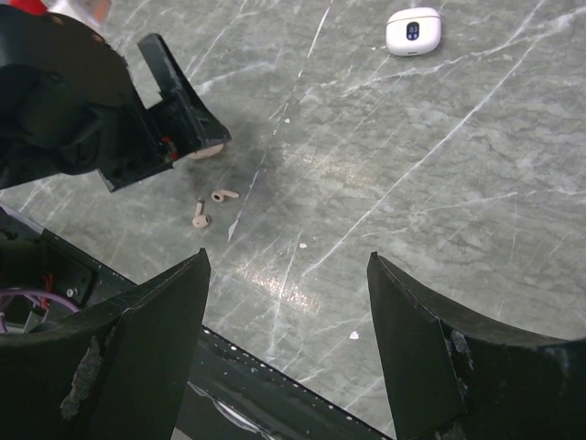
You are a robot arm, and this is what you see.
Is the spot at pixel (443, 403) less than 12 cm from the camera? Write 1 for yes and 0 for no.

1

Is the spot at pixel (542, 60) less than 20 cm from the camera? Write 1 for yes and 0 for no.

0

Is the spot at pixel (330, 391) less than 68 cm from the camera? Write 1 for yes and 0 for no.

1

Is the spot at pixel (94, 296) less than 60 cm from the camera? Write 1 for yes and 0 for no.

1

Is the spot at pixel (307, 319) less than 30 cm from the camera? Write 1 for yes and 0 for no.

0

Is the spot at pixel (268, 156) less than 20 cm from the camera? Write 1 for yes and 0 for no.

0

